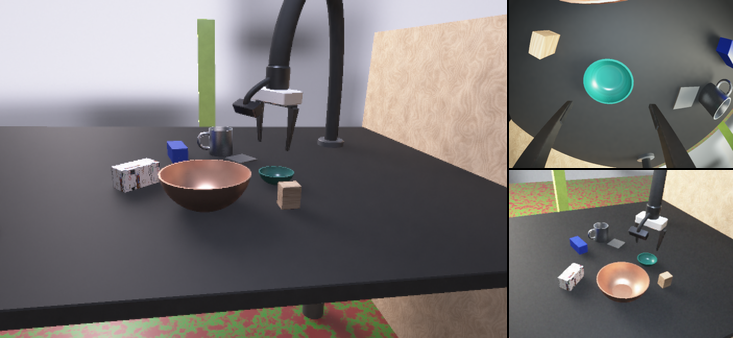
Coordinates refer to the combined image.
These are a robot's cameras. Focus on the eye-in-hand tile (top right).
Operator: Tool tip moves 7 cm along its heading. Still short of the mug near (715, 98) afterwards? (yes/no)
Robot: no
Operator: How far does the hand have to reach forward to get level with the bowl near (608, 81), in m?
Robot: 0.087
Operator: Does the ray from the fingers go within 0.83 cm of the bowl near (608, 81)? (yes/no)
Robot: no
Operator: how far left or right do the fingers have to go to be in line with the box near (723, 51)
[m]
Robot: 0.258 right
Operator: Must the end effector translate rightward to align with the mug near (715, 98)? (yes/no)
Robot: yes
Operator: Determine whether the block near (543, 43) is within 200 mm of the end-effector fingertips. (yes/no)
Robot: yes
